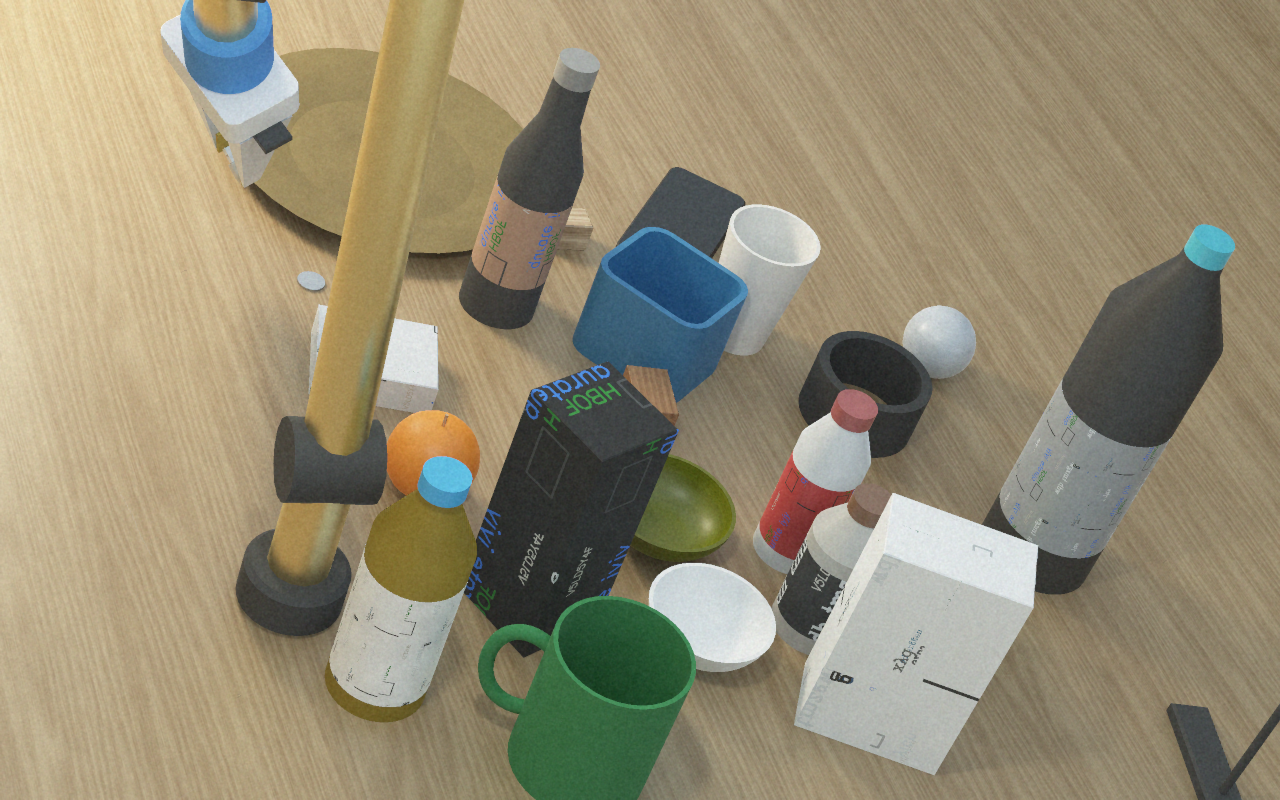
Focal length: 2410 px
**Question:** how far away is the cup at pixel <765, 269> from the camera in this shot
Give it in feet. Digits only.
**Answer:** 6.0

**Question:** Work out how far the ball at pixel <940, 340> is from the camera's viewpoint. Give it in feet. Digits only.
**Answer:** 6.3

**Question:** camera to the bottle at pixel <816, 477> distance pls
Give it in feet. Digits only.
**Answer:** 5.5

